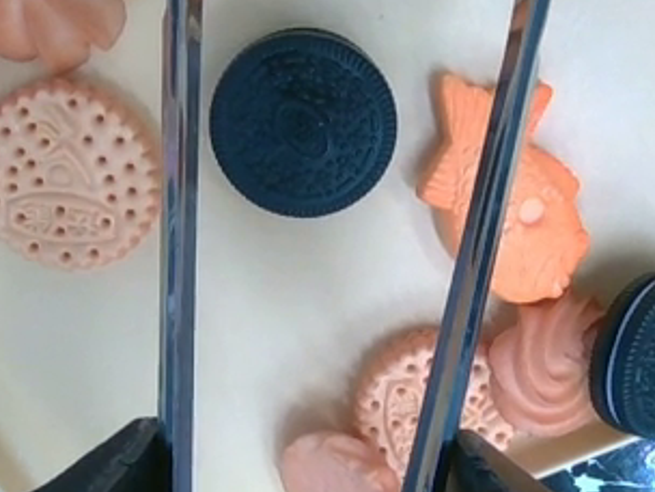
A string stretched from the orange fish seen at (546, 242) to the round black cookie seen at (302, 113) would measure seven centimetres.
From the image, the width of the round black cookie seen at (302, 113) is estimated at five centimetres.
